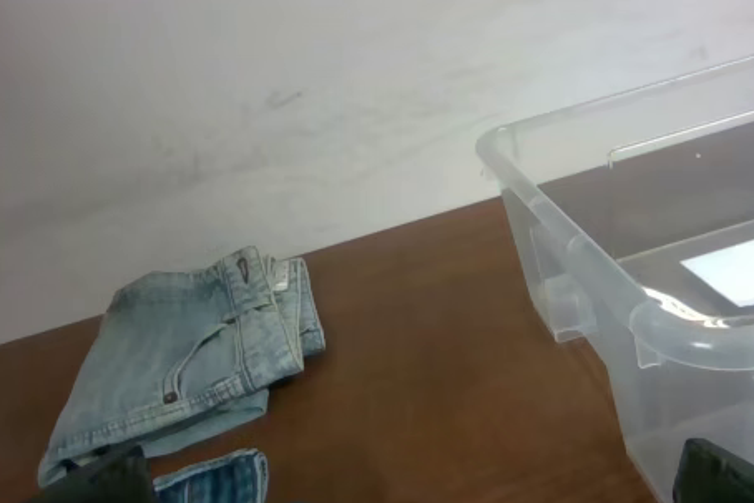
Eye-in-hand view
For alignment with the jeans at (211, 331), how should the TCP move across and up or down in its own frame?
It's 181 mm left and 176 mm down.
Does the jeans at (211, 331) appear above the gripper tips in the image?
Yes.
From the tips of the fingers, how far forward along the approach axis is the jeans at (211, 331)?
About 333 mm, forward only.
